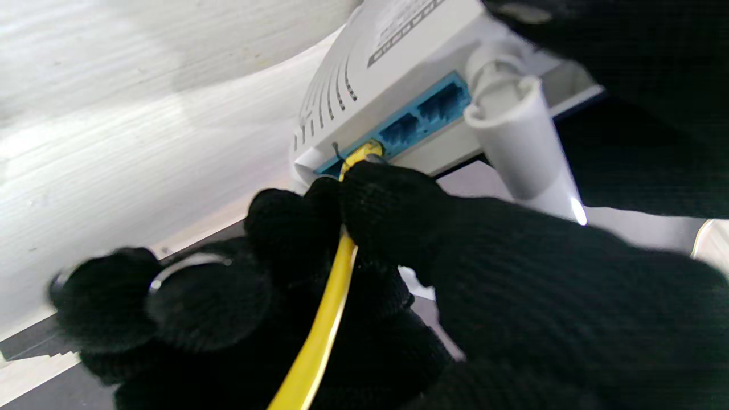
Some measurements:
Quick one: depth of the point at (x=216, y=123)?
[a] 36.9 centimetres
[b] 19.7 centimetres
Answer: b
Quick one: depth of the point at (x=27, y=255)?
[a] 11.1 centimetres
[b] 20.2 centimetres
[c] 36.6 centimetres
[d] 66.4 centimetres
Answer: b
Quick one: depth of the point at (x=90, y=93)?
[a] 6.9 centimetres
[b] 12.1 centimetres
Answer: b
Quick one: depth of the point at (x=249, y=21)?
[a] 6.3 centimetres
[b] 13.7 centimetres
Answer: b
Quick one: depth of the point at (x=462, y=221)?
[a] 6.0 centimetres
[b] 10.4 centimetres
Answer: a
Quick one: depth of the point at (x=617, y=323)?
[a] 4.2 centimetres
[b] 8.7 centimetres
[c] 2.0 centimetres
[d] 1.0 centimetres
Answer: a
